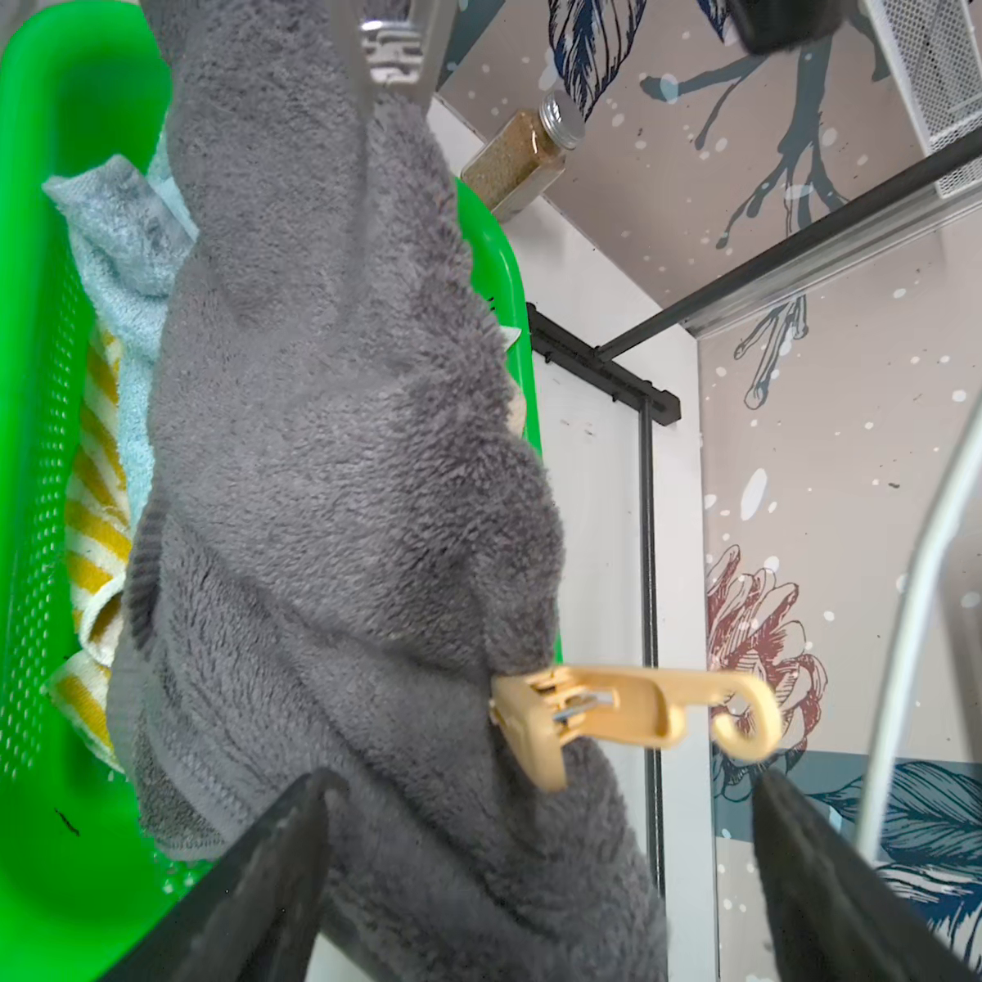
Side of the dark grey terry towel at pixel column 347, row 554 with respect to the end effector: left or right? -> left
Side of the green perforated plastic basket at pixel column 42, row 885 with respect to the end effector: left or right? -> left
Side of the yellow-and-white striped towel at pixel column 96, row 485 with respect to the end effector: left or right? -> left
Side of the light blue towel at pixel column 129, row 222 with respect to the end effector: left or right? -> left
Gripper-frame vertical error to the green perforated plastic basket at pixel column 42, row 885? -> 10.3 cm down.
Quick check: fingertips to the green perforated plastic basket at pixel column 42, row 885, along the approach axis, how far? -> 4.3 cm forward.
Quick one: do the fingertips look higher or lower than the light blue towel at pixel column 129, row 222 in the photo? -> Lower.
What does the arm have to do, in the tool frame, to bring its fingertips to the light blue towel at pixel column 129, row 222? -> 16.0 cm left, 7.8 cm up, 16.6 cm forward.
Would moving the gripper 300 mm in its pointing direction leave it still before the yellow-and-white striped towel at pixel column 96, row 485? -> No.
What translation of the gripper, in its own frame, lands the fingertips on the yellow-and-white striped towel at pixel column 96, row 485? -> 21.1 cm left, 2.8 cm down, 16.6 cm forward.
